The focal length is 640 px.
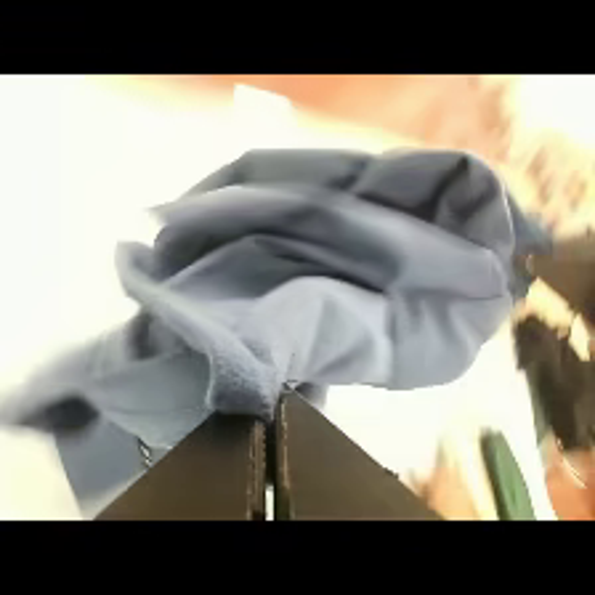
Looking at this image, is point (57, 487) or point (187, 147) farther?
point (187, 147)

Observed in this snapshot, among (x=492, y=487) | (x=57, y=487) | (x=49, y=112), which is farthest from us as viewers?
(x=492, y=487)

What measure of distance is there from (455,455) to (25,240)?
31.72 inches

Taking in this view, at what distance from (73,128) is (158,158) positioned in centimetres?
12.2

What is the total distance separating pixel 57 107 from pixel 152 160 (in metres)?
0.126

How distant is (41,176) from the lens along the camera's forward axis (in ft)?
1.920

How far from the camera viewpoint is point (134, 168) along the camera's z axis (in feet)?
2.284

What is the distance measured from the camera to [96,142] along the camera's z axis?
2.155 feet

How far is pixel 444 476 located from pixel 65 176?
745 millimetres

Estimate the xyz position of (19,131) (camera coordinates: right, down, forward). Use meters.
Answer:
(-0.235, -0.161, 0.582)

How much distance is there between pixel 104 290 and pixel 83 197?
3.69 inches

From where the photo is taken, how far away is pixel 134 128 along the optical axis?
0.715 metres

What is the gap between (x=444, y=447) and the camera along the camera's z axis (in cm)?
106.2

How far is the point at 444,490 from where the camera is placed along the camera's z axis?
1010 millimetres

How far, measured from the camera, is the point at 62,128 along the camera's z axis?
0.623 m

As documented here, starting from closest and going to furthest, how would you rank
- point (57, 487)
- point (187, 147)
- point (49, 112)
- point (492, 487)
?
1. point (57, 487)
2. point (49, 112)
3. point (187, 147)
4. point (492, 487)

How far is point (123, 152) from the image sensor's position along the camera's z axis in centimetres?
68.7

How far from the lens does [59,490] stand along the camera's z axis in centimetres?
50.5

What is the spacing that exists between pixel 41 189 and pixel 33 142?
0.165 feet

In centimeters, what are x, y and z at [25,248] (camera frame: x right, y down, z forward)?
(-21.6, -5.1, 54.6)

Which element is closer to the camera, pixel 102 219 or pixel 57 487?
pixel 57 487

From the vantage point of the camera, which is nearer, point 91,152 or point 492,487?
point 91,152

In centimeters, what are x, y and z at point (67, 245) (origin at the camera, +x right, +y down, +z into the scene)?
(-19.2, -5.7, 58.5)
